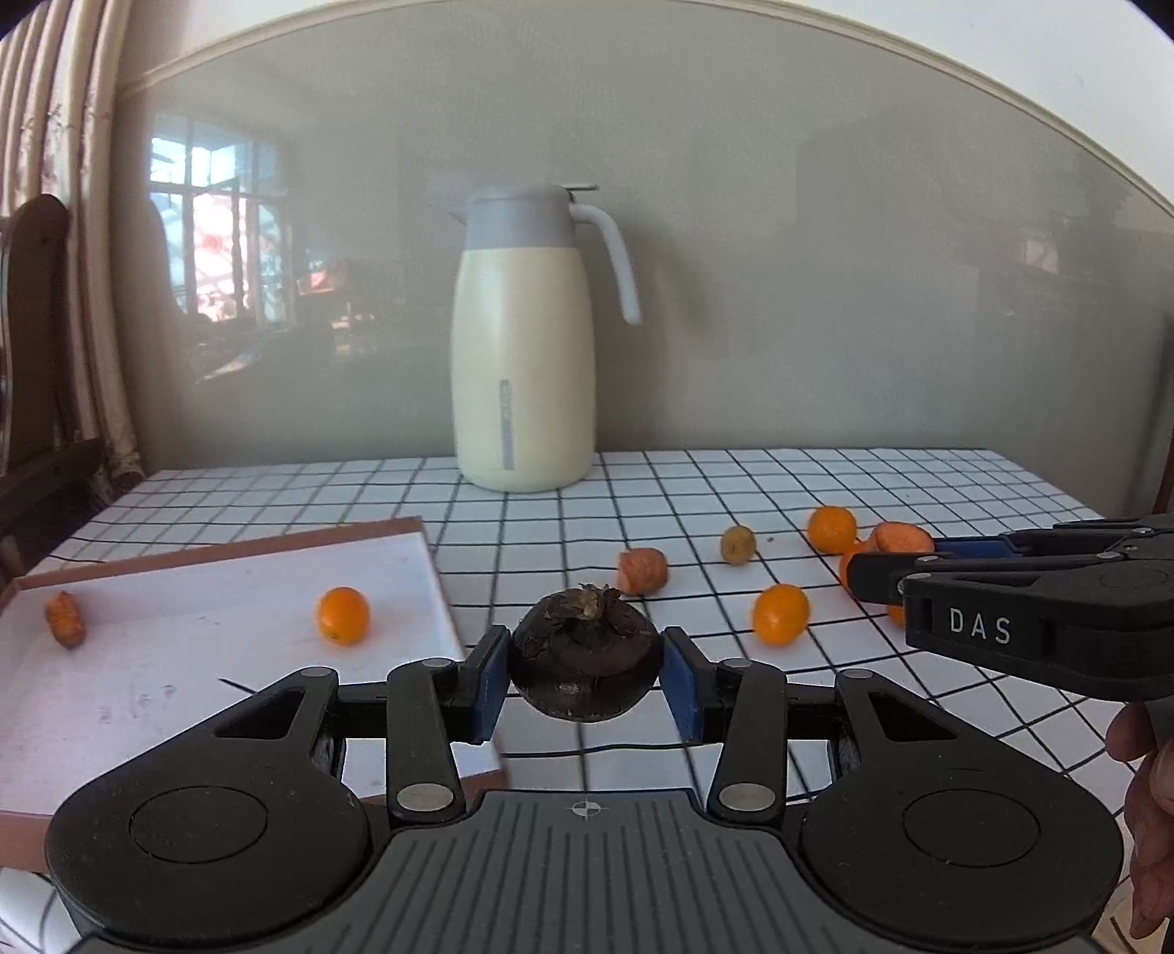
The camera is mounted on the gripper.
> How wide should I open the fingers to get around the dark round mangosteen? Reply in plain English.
Around 37 mm, I'd say.
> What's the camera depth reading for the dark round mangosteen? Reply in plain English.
Looks like 133 mm.
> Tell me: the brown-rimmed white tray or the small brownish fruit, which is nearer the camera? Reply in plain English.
The brown-rimmed white tray is nearer.
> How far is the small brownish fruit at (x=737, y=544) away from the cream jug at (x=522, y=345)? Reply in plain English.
That's roughly 234 mm.
